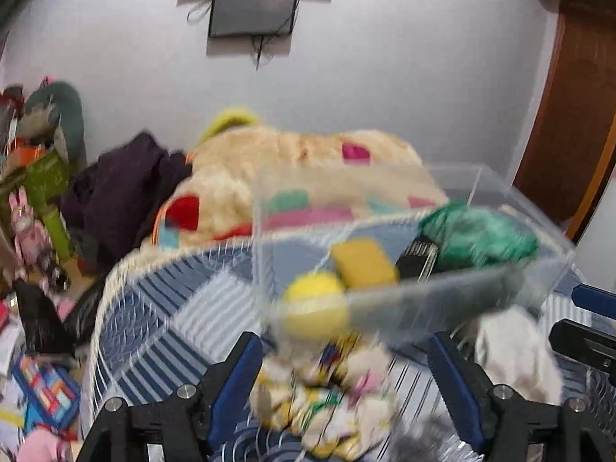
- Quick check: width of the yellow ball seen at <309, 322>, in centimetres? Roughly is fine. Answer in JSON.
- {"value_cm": 3}
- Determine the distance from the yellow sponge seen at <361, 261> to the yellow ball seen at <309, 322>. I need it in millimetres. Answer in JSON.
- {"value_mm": 78}
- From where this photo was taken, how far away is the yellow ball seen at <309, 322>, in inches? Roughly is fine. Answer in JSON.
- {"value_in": 6}
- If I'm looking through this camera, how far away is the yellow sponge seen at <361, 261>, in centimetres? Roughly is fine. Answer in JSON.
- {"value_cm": 20}
